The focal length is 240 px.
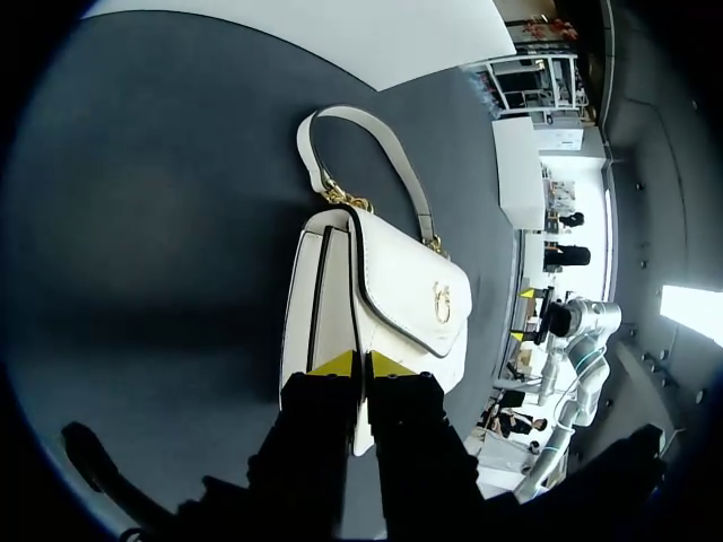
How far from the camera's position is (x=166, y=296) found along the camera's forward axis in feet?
0.320

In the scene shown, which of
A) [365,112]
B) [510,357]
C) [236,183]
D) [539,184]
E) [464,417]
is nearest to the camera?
[236,183]

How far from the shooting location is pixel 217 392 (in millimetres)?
119

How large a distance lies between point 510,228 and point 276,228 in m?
0.921

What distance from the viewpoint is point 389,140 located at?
206mm

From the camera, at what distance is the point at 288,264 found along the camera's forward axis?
15.5 centimetres

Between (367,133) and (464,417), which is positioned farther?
(464,417)

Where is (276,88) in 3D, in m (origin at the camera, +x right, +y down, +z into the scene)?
(-0.061, -0.129, 0.127)

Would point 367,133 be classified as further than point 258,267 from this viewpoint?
Yes

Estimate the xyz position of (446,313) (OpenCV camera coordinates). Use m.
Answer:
(0.065, 0.033, 0.172)

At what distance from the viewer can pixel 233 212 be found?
12.4cm

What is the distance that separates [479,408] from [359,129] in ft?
3.509

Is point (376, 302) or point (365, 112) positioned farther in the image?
point (365, 112)

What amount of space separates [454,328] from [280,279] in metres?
0.137

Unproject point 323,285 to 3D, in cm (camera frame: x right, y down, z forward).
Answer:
(-2.0, 0.8, 12.7)

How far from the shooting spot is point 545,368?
1.436 metres

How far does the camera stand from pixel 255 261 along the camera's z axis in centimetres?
13.8

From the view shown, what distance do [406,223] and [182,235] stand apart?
21.0 centimetres

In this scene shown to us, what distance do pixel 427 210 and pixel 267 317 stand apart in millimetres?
201

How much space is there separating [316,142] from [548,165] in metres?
5.874

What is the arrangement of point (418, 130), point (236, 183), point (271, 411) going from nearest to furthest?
point (236, 183) < point (271, 411) < point (418, 130)

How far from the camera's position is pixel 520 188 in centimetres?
56.5

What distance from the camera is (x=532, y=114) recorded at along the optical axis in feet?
8.600
